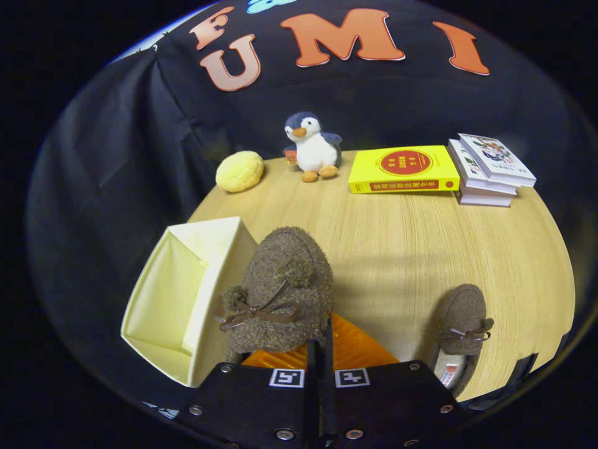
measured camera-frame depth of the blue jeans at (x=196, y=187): Can't see any blue jeans
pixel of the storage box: (x=173, y=293)
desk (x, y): (x=413, y=249)
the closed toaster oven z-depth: Closed toaster oven not visible
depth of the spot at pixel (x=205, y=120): 84.3 cm
